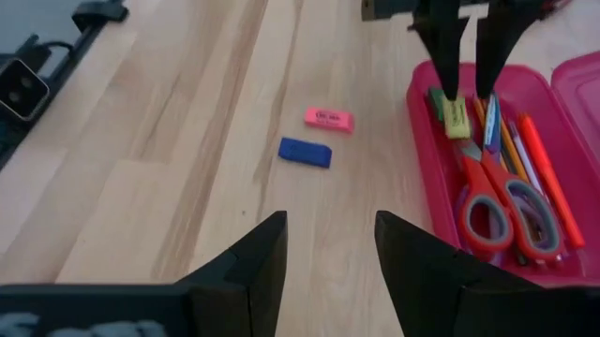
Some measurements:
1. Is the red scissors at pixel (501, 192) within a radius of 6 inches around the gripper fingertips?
No
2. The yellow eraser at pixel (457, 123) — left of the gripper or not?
No
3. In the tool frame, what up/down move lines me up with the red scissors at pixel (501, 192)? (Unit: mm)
49 millimeters down
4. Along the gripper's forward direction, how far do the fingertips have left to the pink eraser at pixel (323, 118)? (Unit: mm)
~211 millimeters
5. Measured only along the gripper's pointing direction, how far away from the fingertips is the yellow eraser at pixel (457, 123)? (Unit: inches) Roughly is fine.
~8 inches
